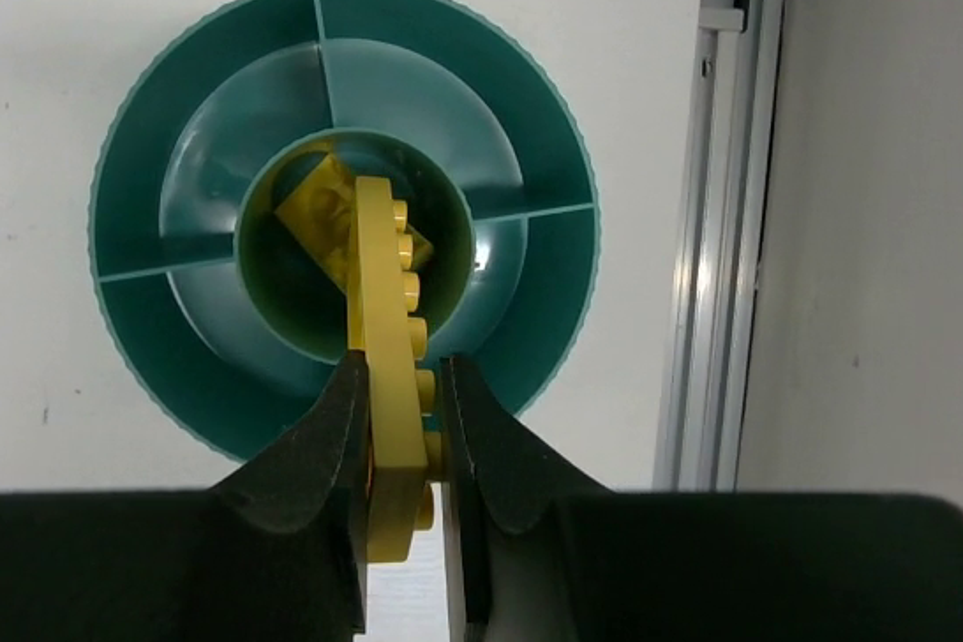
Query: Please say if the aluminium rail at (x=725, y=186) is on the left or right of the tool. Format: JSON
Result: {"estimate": "right"}
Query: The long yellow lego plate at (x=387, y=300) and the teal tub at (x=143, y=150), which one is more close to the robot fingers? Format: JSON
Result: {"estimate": "long yellow lego plate"}
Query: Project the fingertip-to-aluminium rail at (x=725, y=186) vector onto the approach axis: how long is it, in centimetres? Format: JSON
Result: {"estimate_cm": 16.4}
